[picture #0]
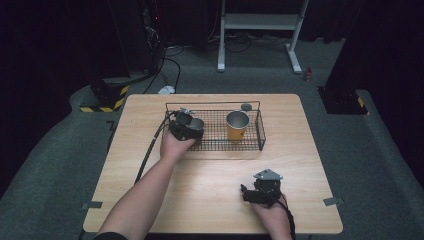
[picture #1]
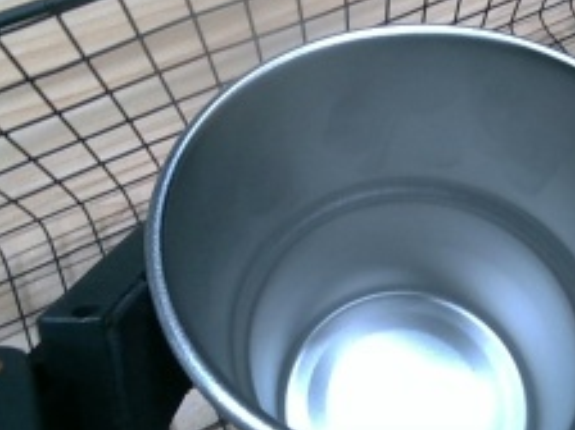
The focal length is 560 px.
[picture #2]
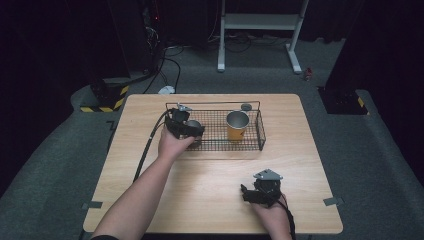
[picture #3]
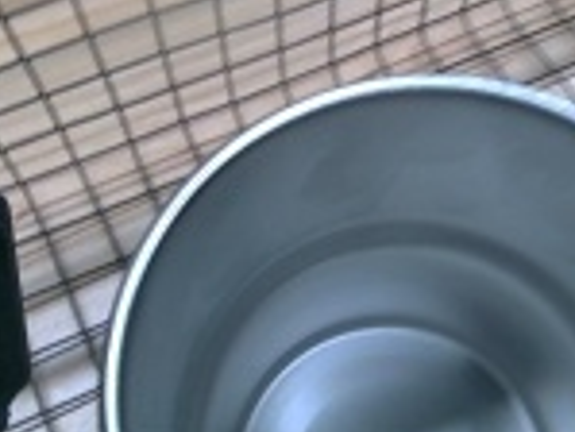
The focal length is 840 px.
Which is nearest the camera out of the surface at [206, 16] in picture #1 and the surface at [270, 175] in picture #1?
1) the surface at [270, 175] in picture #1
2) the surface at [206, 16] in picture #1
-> 1)
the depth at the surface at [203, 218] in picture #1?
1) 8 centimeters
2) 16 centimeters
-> 1)
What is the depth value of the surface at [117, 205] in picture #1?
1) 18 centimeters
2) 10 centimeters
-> 1)
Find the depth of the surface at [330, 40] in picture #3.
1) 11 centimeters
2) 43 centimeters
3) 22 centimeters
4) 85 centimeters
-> 3)
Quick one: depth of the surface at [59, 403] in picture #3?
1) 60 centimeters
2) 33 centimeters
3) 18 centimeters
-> 3)
